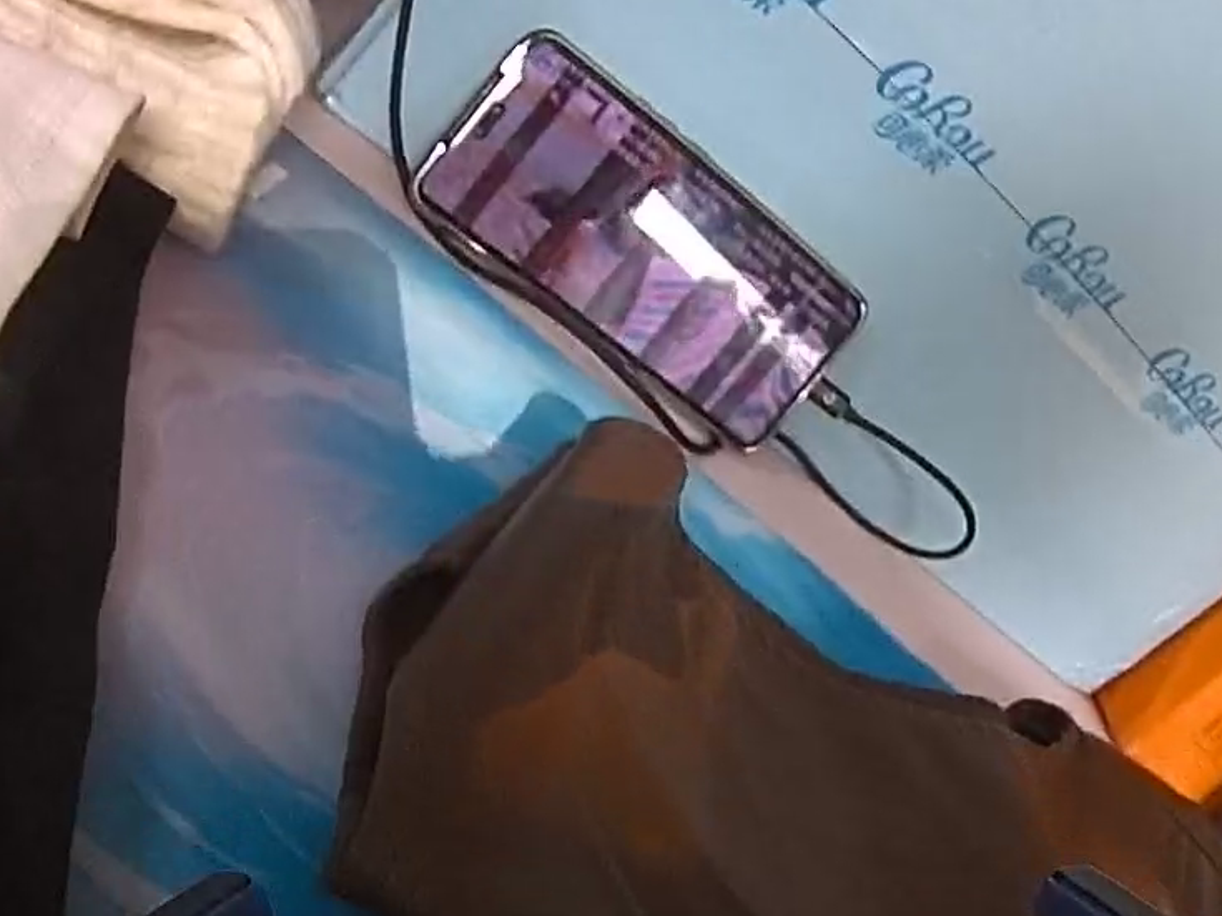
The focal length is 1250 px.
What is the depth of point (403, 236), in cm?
36.7
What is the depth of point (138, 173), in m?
0.247
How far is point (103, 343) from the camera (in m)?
0.221
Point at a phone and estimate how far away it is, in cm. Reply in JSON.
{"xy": [564, 177], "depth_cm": 39.5}
